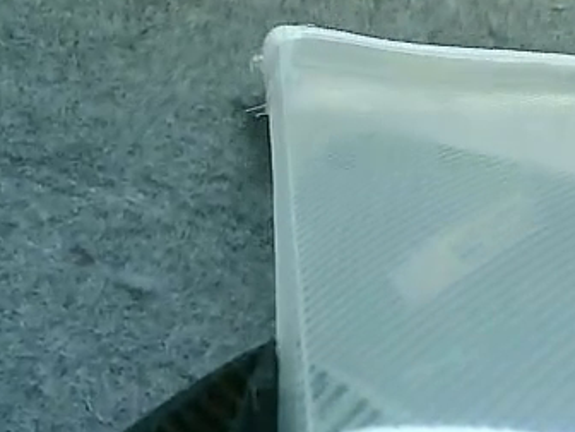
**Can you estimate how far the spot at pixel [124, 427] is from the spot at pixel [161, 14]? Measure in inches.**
approximately 6.1 inches

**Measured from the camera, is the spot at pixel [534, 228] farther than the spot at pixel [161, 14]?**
no

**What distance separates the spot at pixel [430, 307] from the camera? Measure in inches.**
approximately 8.7 inches

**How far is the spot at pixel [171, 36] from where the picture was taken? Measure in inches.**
approximately 11.7 inches

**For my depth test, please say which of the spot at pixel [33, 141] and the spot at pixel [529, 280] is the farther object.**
the spot at pixel [33, 141]

